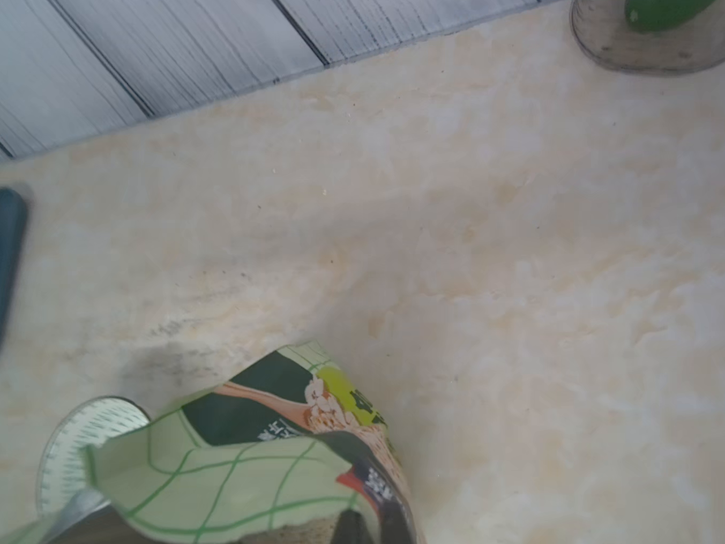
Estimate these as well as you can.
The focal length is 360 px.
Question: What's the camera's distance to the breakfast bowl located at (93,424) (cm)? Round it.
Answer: Roughly 31 centimetres

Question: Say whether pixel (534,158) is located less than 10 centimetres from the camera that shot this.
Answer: No

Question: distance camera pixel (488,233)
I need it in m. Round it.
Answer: Roughly 0.31 metres

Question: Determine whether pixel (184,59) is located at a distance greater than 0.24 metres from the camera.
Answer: Yes

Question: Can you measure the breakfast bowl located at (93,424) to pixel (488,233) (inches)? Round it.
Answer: Roughly 15 inches

